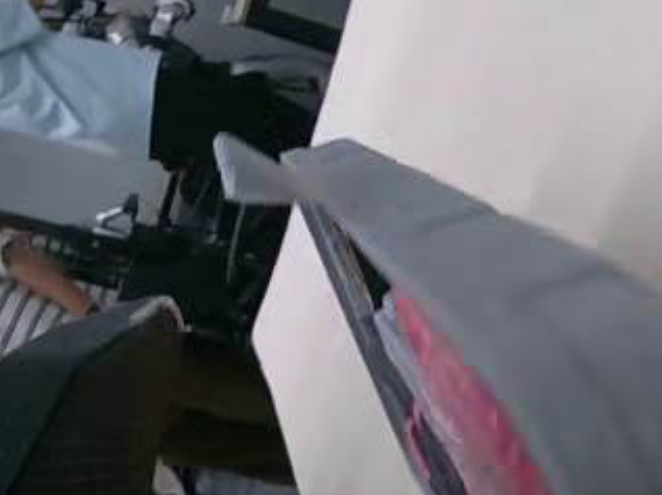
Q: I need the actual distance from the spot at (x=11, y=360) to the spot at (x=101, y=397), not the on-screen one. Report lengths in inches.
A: 0.3 inches.
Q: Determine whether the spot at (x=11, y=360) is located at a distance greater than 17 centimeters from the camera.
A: No.
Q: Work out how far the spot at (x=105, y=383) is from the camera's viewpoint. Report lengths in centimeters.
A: 7.8 centimeters.
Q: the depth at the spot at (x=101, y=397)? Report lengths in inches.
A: 3.0 inches.
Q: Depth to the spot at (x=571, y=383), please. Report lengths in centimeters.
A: 6.7 centimeters.
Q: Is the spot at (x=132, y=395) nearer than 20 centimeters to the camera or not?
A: Yes.
